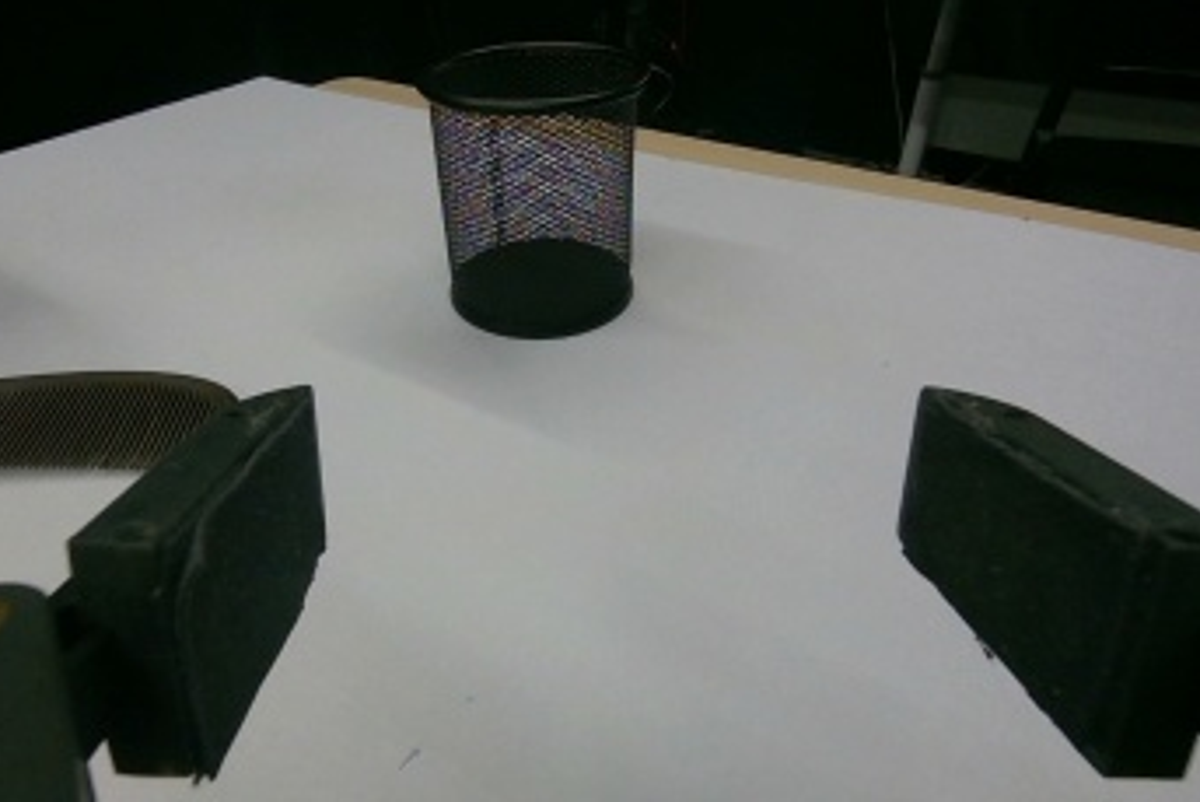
Q: In a mirror-image copy of this photo, is the cup seen at x=530, y=215 to the right or left of the long dark brown utensil seen at x=61, y=422?
A: left
Q: With pixel columns counted from the left edge, is the centre column minus the long dark brown utensil seen at x=61, y=422's column positive or negative?
A: positive
